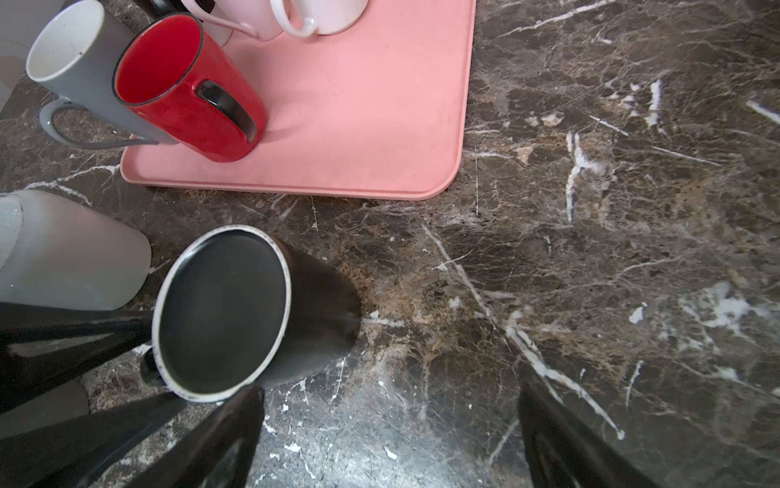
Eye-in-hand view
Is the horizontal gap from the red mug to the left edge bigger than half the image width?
No
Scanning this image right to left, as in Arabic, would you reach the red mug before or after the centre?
After
